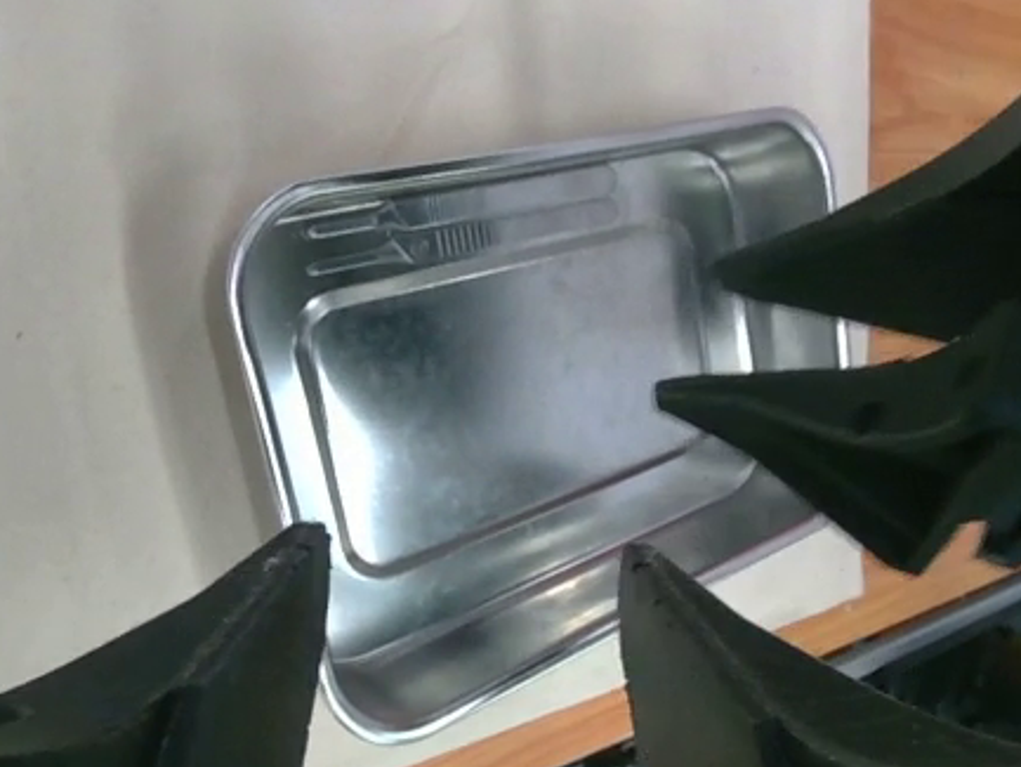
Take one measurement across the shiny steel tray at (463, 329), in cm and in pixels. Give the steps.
True size ≈ 16.1 cm
Edges: (516, 155), (592, 640)
Size in pixels = √((592 − 516)² + (640 − 155)²) = 491 px
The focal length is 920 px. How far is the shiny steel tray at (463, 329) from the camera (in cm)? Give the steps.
Distance from the camera = focal length × true size / size in pixels = 920 × 16.1 / 491 = 30.2 cm
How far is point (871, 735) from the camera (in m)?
0.07
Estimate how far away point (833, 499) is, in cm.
22.8
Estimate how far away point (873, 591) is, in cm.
46.4
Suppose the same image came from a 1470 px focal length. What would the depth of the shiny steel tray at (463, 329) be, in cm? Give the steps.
Distance from the camera = focal length × true size / size in pixels = 1470 × 16.1 / 491 = 48.2 cm
